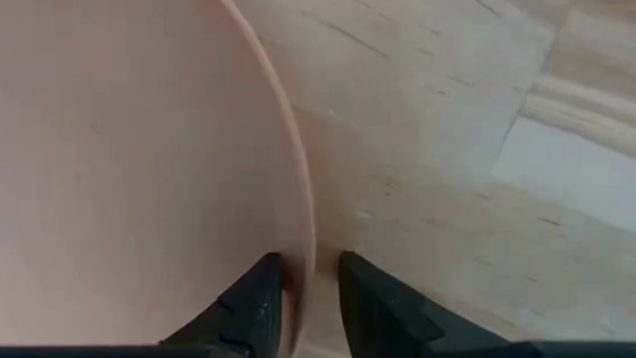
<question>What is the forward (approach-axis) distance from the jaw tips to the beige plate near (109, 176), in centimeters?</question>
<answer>1.6 centimeters</answer>
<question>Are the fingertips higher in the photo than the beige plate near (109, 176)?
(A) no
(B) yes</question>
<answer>(A) no</answer>
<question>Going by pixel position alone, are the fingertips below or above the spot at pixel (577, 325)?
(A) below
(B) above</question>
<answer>(B) above</answer>
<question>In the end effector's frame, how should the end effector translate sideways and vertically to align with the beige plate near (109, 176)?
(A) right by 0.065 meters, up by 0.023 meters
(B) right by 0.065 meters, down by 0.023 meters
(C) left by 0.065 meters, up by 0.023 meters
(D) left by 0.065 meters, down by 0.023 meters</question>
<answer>(C) left by 0.065 meters, up by 0.023 meters</answer>
